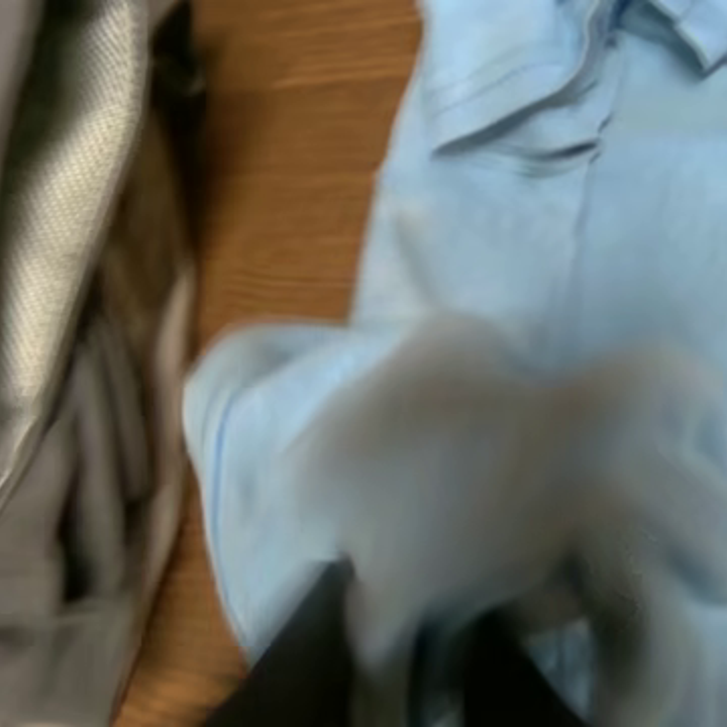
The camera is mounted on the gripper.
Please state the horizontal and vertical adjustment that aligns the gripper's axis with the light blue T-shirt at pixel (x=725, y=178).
right 9.2 cm, up 3.8 cm
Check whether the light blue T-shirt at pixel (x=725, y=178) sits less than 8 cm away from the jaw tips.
no
